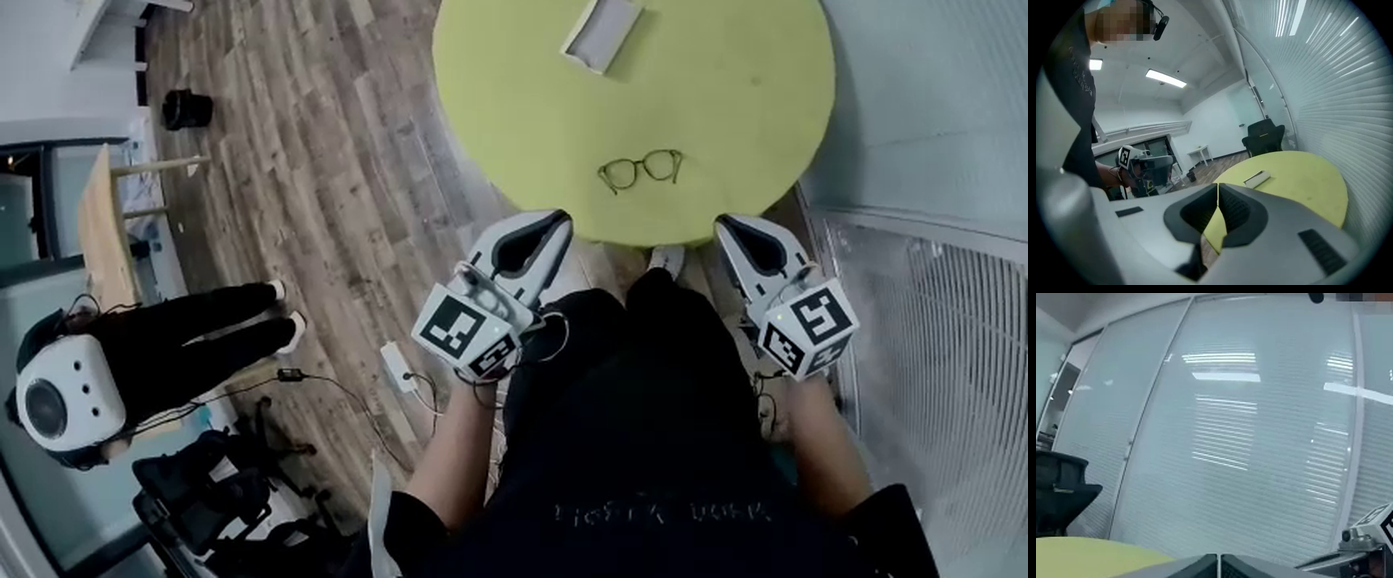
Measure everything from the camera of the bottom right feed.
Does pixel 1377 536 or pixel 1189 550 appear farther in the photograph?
pixel 1189 550

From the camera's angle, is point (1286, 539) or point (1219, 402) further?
point (1219, 402)

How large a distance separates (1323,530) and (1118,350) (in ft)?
6.117

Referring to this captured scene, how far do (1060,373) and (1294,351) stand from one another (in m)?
2.761

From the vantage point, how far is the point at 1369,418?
0.649m

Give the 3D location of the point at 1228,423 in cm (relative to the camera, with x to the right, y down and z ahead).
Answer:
(6.5, -5.8, 86.3)

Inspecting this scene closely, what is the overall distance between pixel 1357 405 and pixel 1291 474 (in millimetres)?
423

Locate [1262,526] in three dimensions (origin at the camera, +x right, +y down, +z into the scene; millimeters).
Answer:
(194, 360, 660)

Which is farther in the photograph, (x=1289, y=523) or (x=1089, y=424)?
(x=1089, y=424)

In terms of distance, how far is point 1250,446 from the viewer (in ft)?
2.593

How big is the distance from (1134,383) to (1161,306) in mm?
820

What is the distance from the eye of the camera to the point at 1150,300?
1558 mm

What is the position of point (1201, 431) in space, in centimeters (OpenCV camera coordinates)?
(-6.2, -1.9, 89.8)

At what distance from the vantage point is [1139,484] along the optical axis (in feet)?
3.046

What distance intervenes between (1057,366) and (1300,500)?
3039 millimetres

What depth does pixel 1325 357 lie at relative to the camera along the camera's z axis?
0.806 metres

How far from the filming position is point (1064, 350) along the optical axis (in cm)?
205.5

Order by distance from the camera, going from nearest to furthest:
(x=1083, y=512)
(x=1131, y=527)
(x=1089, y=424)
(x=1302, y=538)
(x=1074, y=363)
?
(x=1302, y=538)
(x=1131, y=527)
(x=1083, y=512)
(x=1089, y=424)
(x=1074, y=363)

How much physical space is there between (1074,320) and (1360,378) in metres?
3.302

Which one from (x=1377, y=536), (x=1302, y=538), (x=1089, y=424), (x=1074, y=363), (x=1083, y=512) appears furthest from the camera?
(x=1074, y=363)

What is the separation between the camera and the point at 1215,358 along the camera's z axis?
102.5 cm

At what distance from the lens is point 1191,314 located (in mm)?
1258

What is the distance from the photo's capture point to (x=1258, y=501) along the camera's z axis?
70.0cm
